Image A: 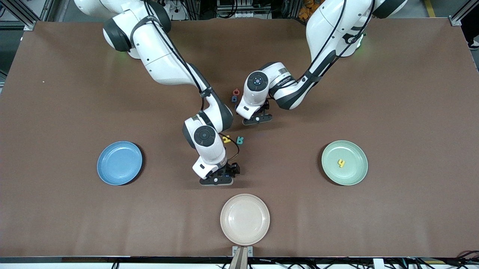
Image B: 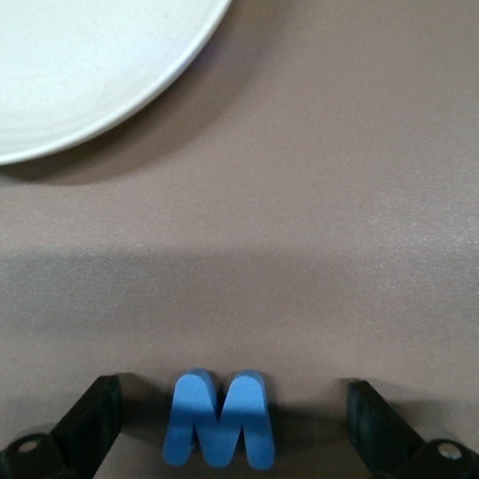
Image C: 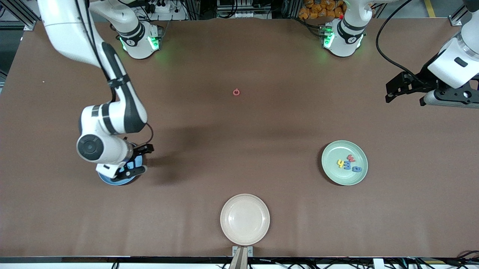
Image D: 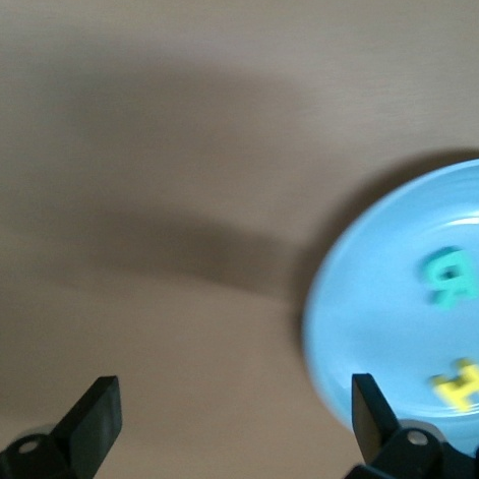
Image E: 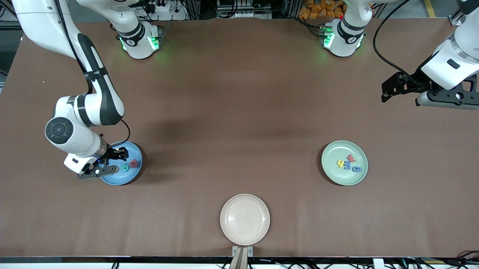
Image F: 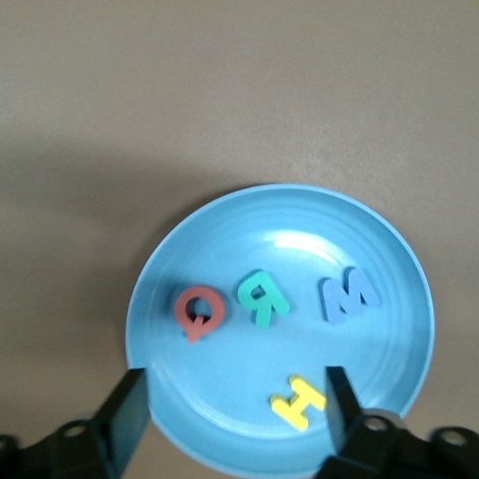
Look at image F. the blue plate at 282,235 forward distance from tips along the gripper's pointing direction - 10.0 centimeters.
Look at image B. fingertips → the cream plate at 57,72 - 14.3 centimeters.
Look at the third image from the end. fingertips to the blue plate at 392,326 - 11.8 centimeters.
